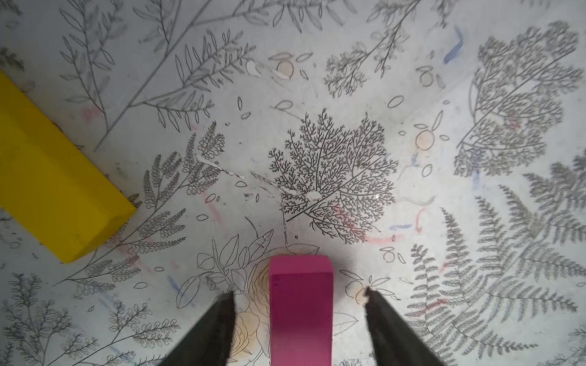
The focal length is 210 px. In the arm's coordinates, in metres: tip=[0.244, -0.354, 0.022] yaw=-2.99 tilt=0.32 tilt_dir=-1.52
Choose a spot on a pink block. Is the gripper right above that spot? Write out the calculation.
Pink block: at (301, 310)
Where the gripper would land: (296, 300)
Offset right in the picture: about 0.002 m
Offset up in the picture: about 0.003 m
Picture right, in the arm's axes = (cos(yaw), sin(yaw)) = (cos(-2.99), sin(-2.99)) = (-0.989, -0.151)
Picture up, in the arm's axes = (-sin(yaw), cos(yaw)) = (0.151, -0.989)
Move = offset right * picture right + offset up * picture up = 0.002 * (-0.989, -0.151) + 0.003 * (0.151, -0.989) = (-0.002, -0.003) m
Target = tip + move = (0.244, -0.354) + (-0.002, -0.003) = (0.242, -0.357) m
Distance to move = sqrt((-0.002)^2 + (-0.003)^2) = 0.004 m
Lined up (within 0.02 m)? 0.004 < 0.02, so yes
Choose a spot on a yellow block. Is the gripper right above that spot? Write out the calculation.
Yellow block: at (53, 177)
Where the gripper would land: (296, 300)
Offset right in the picture: about -0.090 m
Offset up in the picture: about 0.055 m
Picture right, in the arm's axes = (cos(yaw), sin(yaw)) = (cos(-2.99), sin(-2.99)) = (-0.989, -0.151)
Picture up, in the arm's axes = (-sin(yaw), cos(yaw)) = (0.151, -0.989)
Move = offset right * picture right + offset up * picture up = -0.090 * (-0.989, -0.151) + 0.055 * (0.151, -0.989) = (0.097, -0.041) m
Target = tip + move = (0.244, -0.354) + (0.097, -0.041) = (0.341, -0.395) m
Distance to move = sqrt(0.097^2 + (-0.041)^2) = 0.105 m
Lined up (within 0.02 m)? 0.105 >= 0.02, so no
